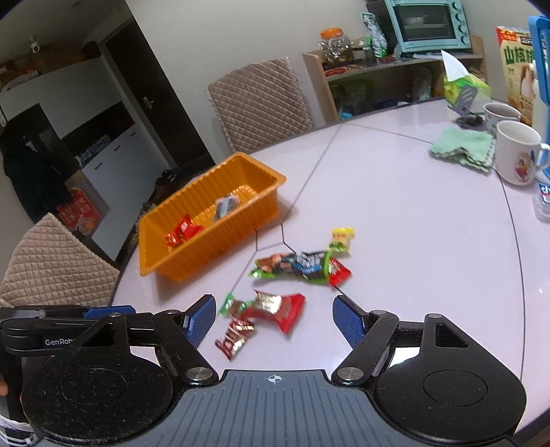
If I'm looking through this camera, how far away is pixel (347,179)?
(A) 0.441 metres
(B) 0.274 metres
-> (A)
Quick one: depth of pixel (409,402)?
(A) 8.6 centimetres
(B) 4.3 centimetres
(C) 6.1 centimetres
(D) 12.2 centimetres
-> (B)
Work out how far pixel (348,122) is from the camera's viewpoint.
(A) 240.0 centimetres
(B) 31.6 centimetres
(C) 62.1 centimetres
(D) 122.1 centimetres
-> (C)
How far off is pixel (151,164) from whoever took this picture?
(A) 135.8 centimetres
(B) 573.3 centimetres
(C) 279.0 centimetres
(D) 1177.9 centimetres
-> (C)
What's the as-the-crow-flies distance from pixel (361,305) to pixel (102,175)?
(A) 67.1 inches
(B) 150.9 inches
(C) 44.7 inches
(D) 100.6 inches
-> (D)
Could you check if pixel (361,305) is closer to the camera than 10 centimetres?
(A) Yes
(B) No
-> (B)
